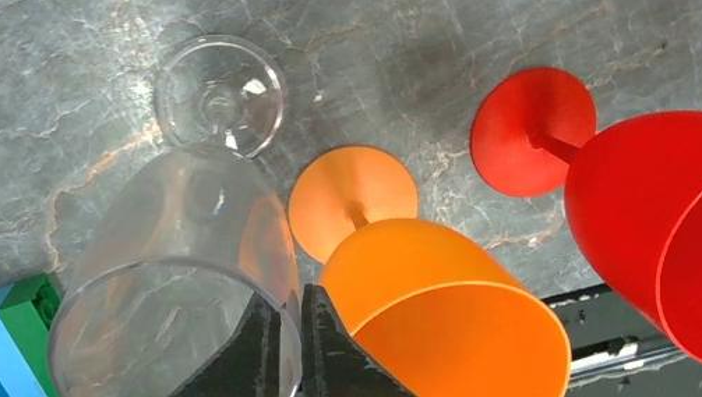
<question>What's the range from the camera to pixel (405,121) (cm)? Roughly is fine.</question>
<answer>33 cm</answer>
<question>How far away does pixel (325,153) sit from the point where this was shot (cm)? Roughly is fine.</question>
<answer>33 cm</answer>
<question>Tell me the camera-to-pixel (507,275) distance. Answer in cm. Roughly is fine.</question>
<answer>19 cm</answer>
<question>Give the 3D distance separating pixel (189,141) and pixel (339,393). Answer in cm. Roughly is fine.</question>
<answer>26 cm</answer>
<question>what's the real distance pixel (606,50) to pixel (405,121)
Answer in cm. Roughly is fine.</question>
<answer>12 cm</answer>
